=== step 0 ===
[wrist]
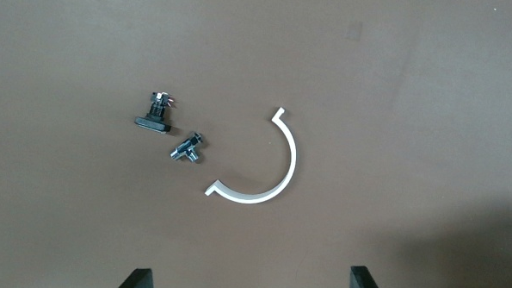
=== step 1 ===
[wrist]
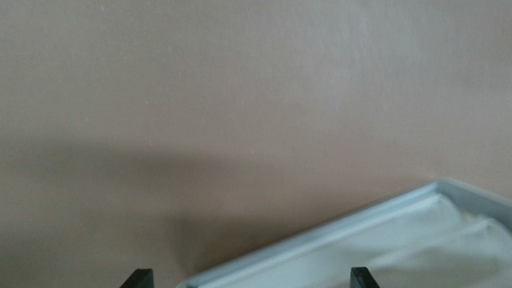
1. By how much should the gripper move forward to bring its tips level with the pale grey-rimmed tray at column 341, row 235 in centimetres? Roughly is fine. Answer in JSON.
{"answer_cm": 15}
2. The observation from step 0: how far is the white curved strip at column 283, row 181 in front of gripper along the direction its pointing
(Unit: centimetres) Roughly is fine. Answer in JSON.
{"answer_cm": 40}
